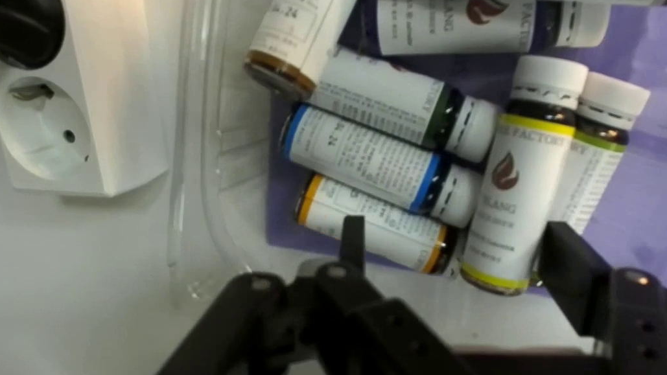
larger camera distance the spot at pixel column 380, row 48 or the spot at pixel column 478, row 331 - the spot at pixel column 478, row 331
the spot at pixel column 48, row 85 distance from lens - 20.2 centimetres
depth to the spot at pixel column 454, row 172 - 16.9 centimetres
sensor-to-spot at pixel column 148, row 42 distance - 21.0 centimetres
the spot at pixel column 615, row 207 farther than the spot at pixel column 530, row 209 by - 3.2 centimetres
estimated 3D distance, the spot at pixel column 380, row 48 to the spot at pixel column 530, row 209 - 7.4 centimetres
